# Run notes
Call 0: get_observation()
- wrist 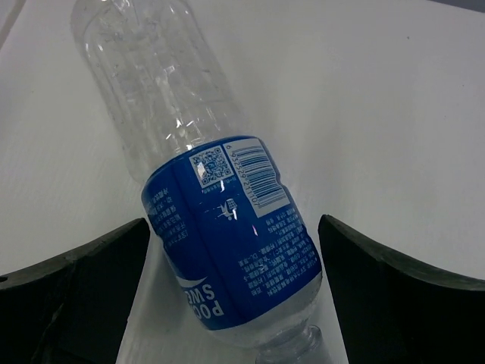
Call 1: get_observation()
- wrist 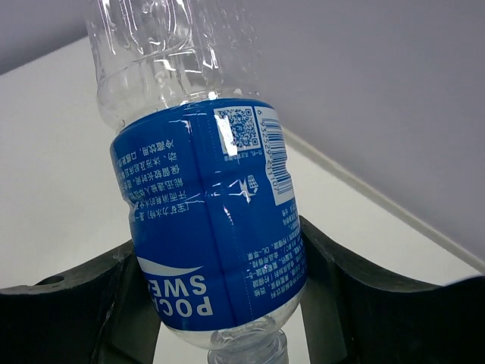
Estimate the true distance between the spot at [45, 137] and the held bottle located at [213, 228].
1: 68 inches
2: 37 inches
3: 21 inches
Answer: 3: 21 inches
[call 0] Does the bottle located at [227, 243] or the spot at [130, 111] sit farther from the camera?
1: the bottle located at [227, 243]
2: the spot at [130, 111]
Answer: 2: the spot at [130, 111]
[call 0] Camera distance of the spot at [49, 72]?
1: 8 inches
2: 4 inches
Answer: 1: 8 inches
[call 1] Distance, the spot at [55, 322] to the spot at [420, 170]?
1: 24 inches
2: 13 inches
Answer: 1: 24 inches
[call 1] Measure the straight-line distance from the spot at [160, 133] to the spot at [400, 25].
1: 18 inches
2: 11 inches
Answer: 1: 18 inches
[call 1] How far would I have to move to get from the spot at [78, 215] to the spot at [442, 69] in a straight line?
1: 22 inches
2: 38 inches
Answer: 1: 22 inches
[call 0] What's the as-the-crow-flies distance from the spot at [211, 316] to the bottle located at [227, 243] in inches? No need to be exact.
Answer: 1 inch
